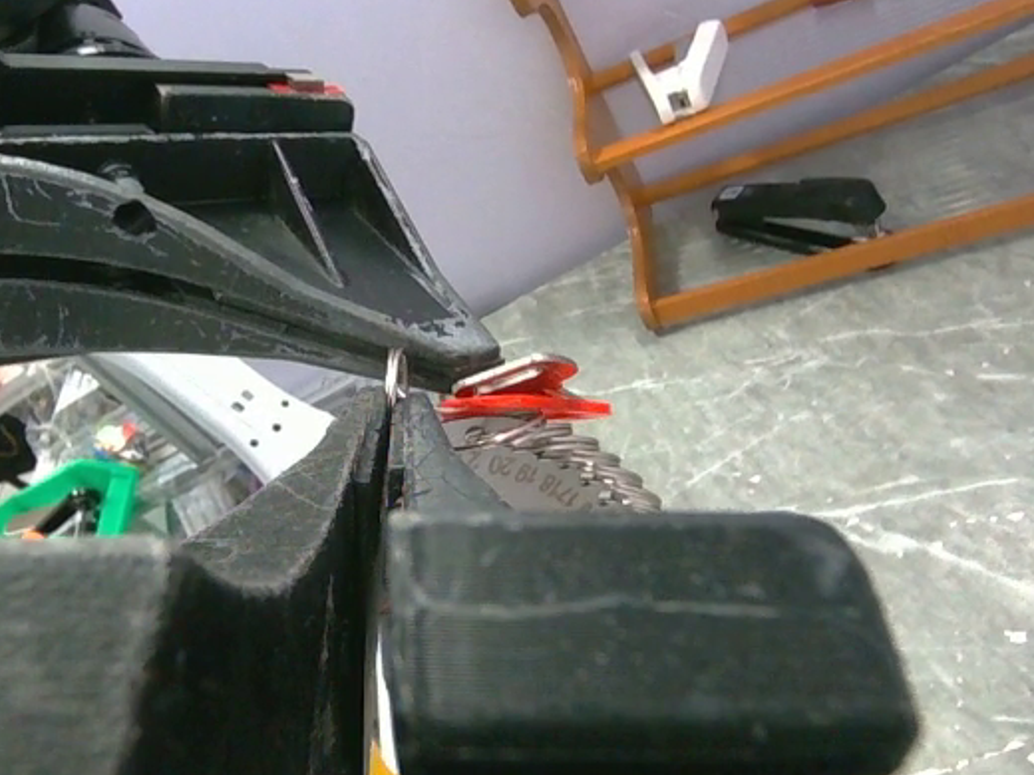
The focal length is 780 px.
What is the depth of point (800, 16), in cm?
62.0
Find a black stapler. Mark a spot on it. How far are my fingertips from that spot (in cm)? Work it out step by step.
Where the fingertips would meet: pixel (408, 399), depth ≈ 14.9 cm
Black stapler: pixel (844, 201), depth ≈ 58.4 cm
Ahead = object depth - fingertip depth = 58.4 - 14.9 = 43.5 cm
Right of the fingertips ≈ 31.9 cm
Down from the fingertips ≈ -9.9 cm
Straight-line distance = sqrt(ahead^2 + right^2 + down^2) = sqrt(43.5^2 + 31.9^2 + (-9.9)^2) = 54.8 cm
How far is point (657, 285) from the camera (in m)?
0.702
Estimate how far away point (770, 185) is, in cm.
64.7
